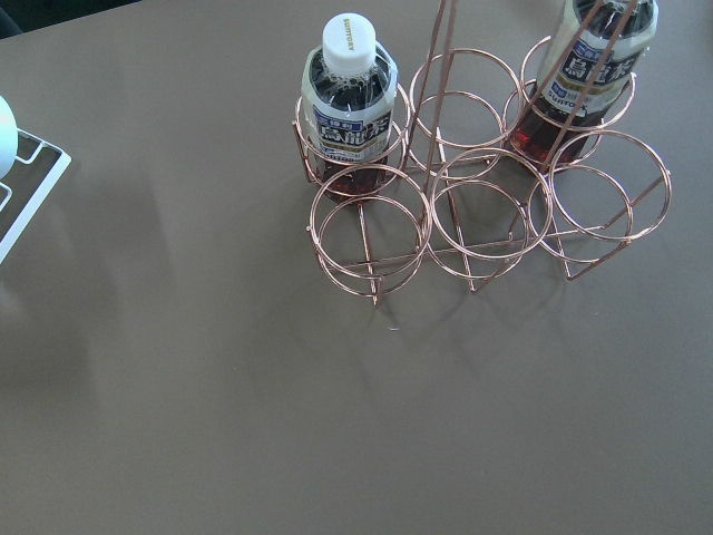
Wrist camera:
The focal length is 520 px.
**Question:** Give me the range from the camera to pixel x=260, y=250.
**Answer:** around 48.0 centimetres

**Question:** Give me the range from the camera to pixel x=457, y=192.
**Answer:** around 49.4 centimetres

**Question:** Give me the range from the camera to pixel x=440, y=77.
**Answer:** around 51.8 centimetres

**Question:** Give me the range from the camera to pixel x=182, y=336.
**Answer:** around 46.0 centimetres

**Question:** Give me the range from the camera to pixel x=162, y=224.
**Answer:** around 48.7 centimetres

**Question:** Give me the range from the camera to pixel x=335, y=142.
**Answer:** around 35.3 centimetres

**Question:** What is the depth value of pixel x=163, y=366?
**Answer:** around 45.3 centimetres

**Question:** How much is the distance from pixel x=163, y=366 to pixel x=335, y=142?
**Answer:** around 25.2 centimetres

